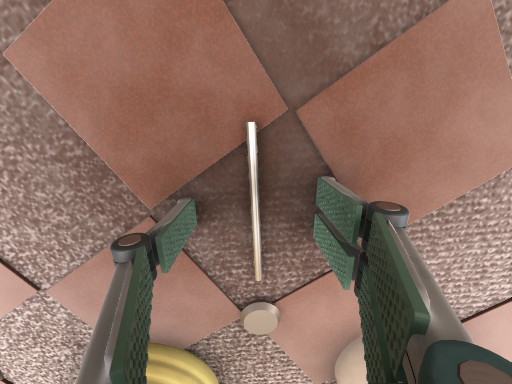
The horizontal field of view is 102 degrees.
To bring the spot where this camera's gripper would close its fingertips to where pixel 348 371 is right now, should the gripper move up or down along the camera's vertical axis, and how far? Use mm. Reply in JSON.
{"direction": "down", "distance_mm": 176}

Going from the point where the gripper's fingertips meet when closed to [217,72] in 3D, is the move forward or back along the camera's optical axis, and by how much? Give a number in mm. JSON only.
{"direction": "back", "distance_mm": 23}

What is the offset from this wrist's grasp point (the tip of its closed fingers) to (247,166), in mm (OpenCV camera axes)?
(-7, -44, 4)

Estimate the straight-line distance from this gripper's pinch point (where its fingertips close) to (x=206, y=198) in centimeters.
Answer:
4.9

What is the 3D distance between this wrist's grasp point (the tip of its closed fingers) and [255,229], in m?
0.017

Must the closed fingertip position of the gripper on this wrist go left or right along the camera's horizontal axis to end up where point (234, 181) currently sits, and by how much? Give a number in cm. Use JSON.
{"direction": "left", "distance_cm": 1.9}

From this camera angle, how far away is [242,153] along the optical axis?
175 millimetres

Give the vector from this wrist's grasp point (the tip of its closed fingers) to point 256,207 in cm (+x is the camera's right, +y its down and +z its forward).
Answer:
(0.0, -0.8, 0.5)

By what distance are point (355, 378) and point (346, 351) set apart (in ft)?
0.084

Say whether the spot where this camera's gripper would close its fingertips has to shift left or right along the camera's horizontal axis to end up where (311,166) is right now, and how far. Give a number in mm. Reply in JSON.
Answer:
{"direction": "right", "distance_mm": 48}

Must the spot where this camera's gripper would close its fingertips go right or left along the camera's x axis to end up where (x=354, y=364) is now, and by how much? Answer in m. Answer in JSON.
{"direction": "right", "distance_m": 0.107}

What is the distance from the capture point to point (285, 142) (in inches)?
6.79

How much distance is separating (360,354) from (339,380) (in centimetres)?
4.8

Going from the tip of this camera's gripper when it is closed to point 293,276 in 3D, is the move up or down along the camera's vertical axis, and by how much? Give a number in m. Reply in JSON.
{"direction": "down", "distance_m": 0.066}

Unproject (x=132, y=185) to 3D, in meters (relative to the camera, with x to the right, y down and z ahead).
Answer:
(-0.105, -0.006, 0.178)

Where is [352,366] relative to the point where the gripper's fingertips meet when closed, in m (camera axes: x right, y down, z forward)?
(0.105, 0.168, 0.053)

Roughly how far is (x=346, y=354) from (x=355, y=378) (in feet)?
0.076

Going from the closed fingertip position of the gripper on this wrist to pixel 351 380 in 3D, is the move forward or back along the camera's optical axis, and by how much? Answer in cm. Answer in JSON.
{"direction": "forward", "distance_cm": 4.7}

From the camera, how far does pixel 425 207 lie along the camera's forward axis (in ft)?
0.620

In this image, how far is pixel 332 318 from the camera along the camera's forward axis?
230 mm
